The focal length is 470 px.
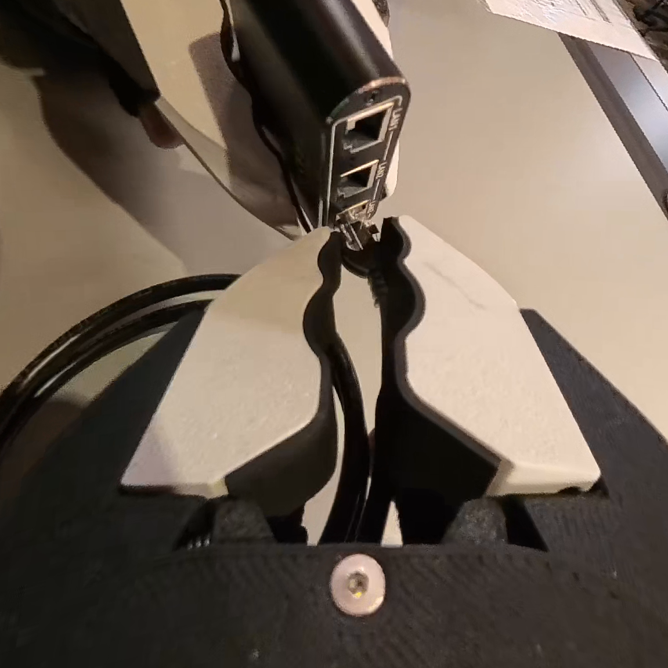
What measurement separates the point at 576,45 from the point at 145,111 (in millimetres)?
490

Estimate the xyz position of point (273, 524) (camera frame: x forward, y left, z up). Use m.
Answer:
(0.175, 0.019, -0.063)

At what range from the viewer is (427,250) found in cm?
11.0

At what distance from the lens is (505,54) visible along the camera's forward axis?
1.238ft

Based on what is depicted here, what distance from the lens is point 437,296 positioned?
97 millimetres

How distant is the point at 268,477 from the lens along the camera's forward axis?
72mm

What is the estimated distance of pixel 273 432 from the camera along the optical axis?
0.244 feet

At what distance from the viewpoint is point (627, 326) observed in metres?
0.29

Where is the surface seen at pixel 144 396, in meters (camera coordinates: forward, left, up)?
(0.081, 0.030, -0.009)

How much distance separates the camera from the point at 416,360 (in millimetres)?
84

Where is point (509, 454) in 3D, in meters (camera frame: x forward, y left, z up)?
(0.069, -0.026, -0.017)

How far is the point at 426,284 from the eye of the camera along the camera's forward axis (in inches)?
3.93

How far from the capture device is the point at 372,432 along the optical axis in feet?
0.65
